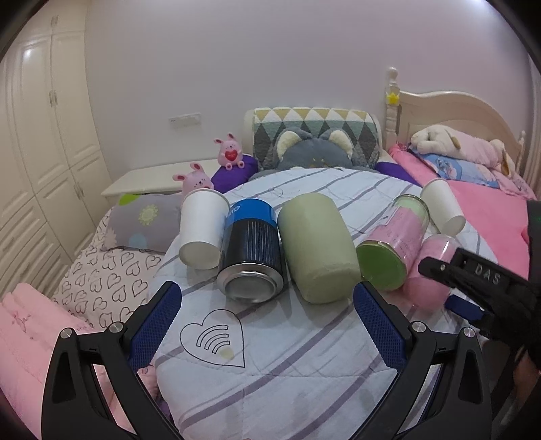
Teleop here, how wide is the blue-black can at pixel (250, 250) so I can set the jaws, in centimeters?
6.1 cm.
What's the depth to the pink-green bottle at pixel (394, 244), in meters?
0.172 m.
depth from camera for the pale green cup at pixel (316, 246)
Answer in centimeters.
18.1 cm.
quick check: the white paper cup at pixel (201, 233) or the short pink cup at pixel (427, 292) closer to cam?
The short pink cup.
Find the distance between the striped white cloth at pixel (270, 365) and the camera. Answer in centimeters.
14.6 cm.
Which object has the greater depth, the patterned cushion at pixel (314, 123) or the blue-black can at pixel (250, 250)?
The patterned cushion.
